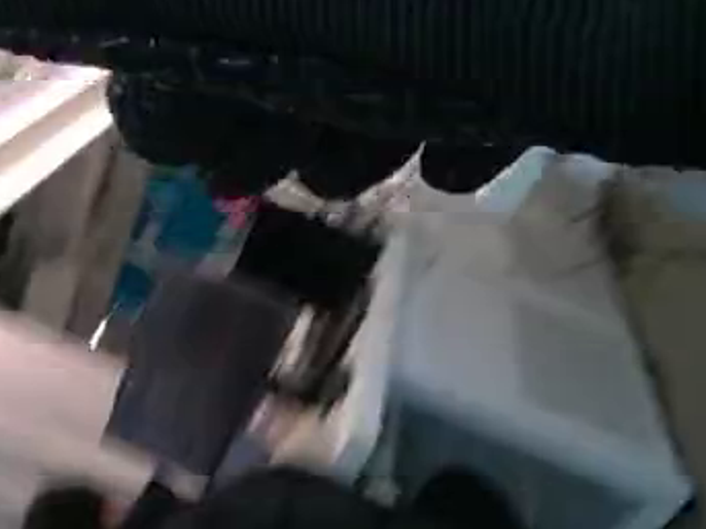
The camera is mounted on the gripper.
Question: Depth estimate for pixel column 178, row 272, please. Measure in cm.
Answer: 206.3

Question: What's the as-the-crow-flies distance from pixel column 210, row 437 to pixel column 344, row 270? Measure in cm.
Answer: 58.1

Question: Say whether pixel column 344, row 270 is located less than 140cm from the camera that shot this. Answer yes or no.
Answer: No.

